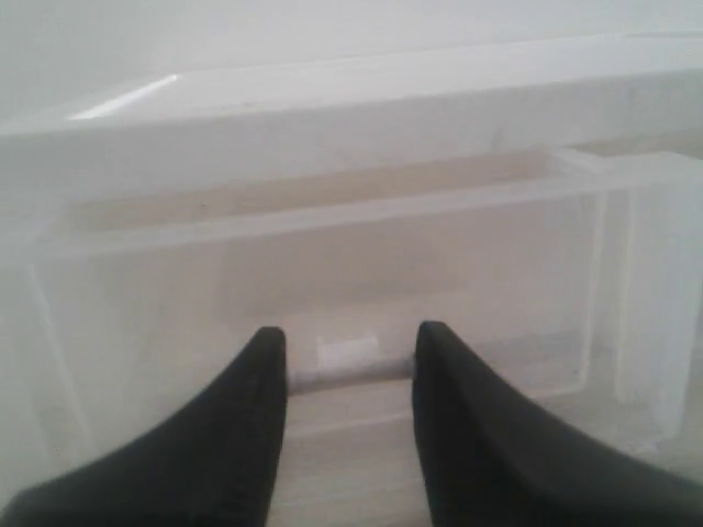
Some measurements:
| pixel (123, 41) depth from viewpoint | 343 mm |
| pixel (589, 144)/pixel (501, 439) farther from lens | pixel (589, 144) |
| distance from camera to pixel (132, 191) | 131 mm |
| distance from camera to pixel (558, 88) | 135 mm |
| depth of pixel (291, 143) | 129 mm |
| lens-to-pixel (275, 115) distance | 126 mm |
